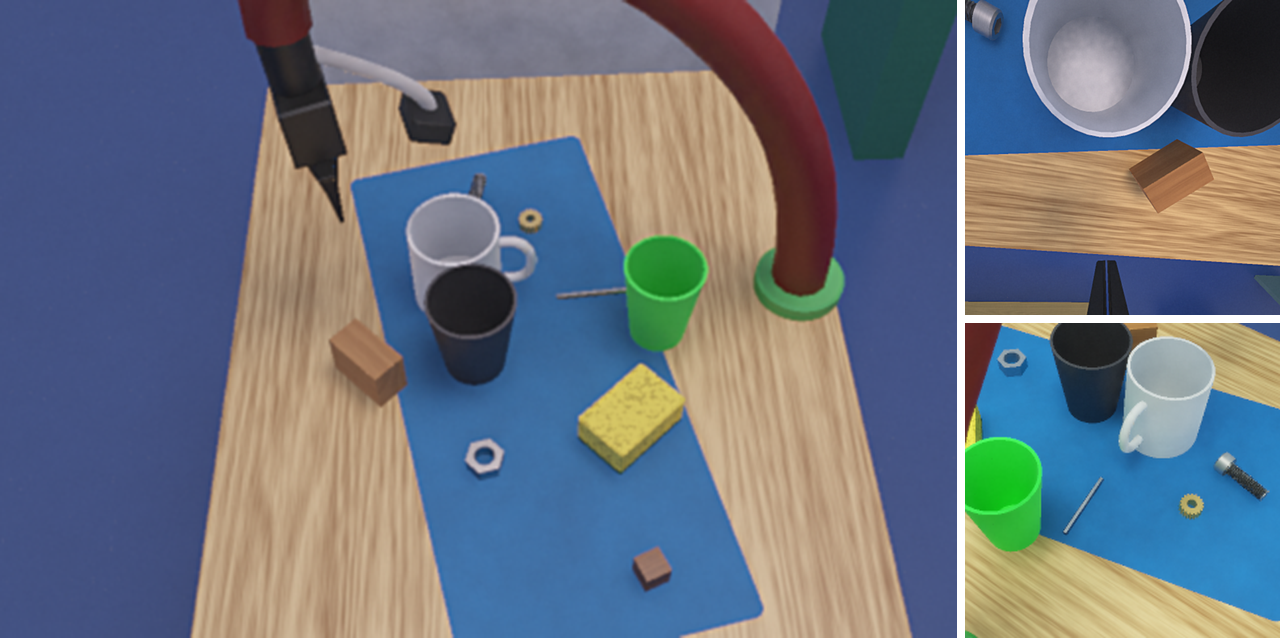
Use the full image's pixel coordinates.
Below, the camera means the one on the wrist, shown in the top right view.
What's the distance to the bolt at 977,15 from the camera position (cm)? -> The depth is 14.4 centimetres.
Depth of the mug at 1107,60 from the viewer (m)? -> Looks like 0.199 metres.
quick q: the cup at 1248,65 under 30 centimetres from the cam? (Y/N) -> Y.
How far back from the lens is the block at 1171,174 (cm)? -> About 20.6 centimetres.
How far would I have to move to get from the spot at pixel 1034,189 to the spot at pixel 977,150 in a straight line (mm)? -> Estimated: 74 millimetres.
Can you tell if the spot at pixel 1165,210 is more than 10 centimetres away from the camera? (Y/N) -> Y.
